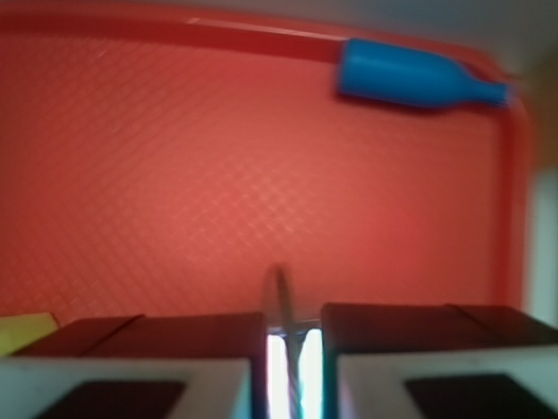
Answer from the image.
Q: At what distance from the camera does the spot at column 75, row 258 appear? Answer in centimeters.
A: around 20.6 centimetres
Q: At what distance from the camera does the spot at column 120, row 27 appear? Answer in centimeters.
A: around 22.0 centimetres
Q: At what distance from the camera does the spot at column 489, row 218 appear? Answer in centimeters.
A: around 22.4 centimetres
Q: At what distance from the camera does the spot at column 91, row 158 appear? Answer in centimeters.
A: around 21.4 centimetres
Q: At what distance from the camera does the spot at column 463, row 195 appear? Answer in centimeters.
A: around 22.5 centimetres
